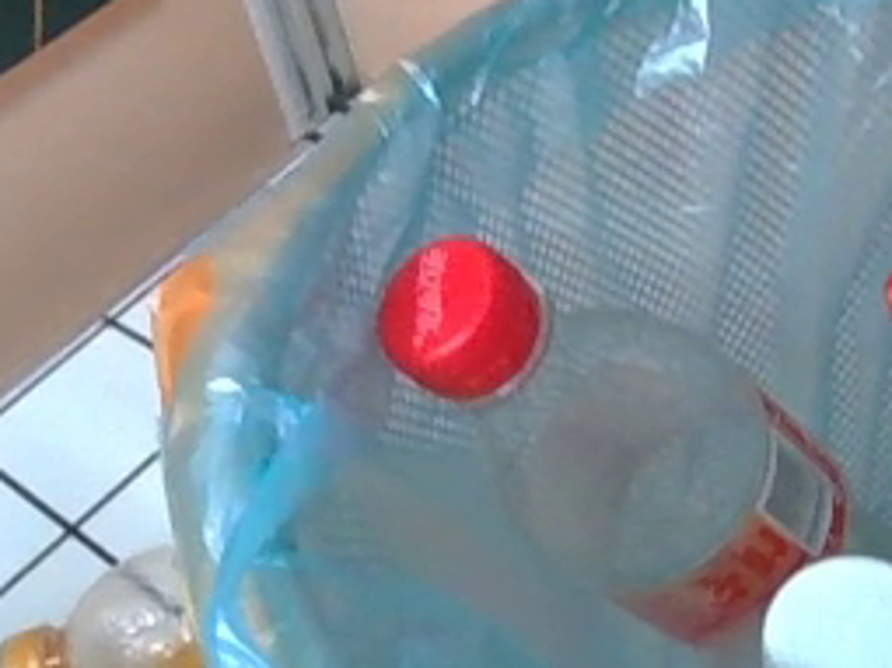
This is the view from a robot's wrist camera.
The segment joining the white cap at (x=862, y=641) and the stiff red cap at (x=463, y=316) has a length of 9.0 centimetres.
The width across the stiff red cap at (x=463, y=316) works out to 3.1 centimetres.
